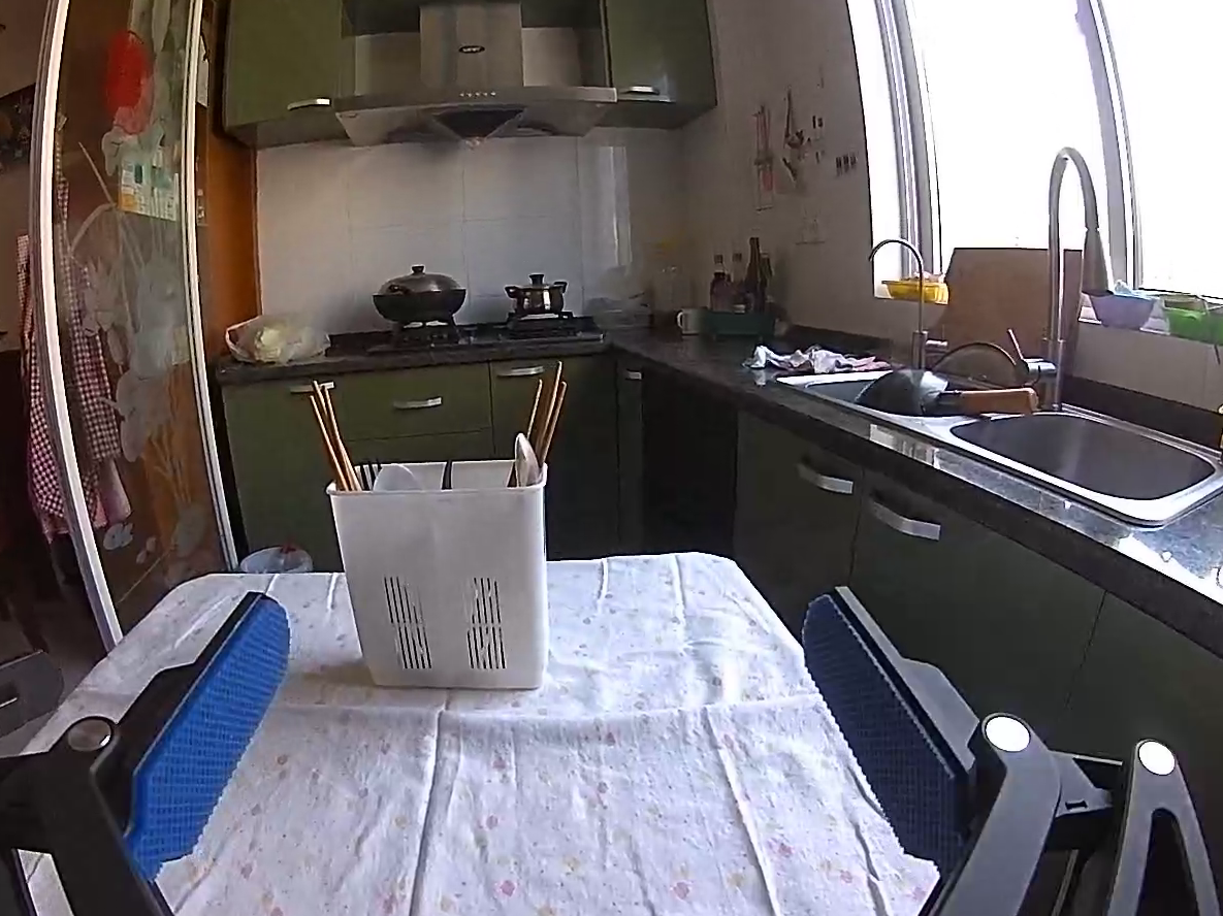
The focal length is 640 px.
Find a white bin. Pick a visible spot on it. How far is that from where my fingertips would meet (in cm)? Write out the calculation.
Where the fingertips would meet: pixel (543, 601), depth ≈ 12.9 cm
White bin: pixel (443, 570), depth ≈ 41.2 cm
Forward = object depth - fingertip depth = 41.2 - 12.9 = 28.3 cm
Right of the fingertips ≈ -6.4 cm
Down from the fingertips ≈ 5.9 cm
Total distance = √(forward² + right² + down²) = √(28.3² + (-6.4)² + 5.9²) = 29.6 cm
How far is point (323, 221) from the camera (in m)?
2.32
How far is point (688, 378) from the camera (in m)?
1.35
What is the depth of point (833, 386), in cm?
111.5
